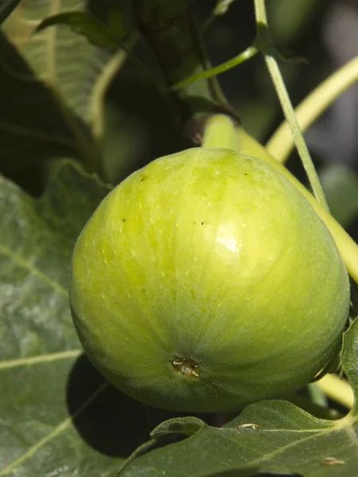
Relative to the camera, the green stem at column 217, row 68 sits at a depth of 22.1 cm.
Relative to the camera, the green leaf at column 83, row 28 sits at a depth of 23.3 cm.
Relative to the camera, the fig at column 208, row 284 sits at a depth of 19.3 cm.
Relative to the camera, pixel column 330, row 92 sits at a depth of 25.3 cm.
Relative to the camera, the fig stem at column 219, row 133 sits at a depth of 22.8 cm.
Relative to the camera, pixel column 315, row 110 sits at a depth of 25.2 cm.
